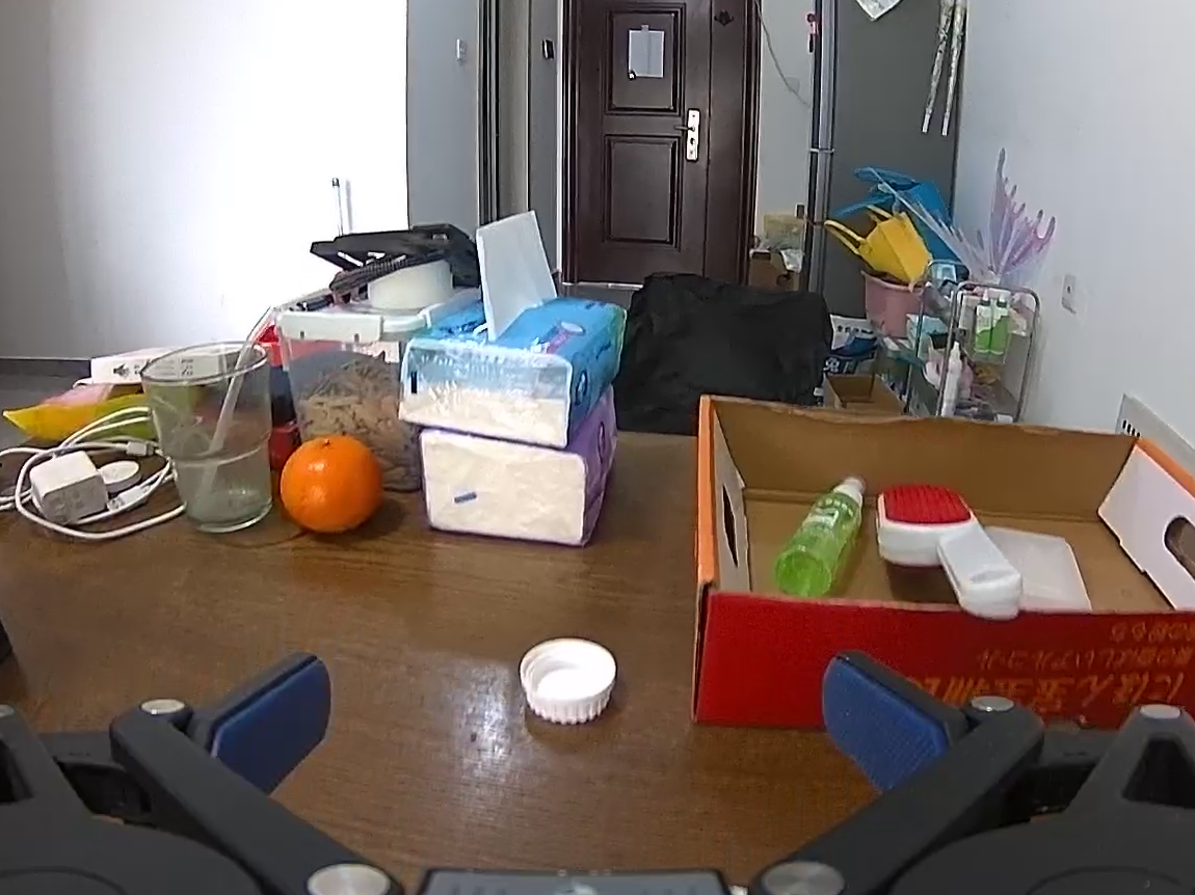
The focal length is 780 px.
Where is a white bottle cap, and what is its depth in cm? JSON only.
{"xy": [567, 679], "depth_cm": 33.2}
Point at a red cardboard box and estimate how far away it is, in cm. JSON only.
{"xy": [978, 658], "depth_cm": 28.3}
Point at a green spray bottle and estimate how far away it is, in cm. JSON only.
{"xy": [821, 536], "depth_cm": 40.8}
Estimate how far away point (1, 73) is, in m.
2.633
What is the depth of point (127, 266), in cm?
291.5
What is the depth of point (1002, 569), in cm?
27.2
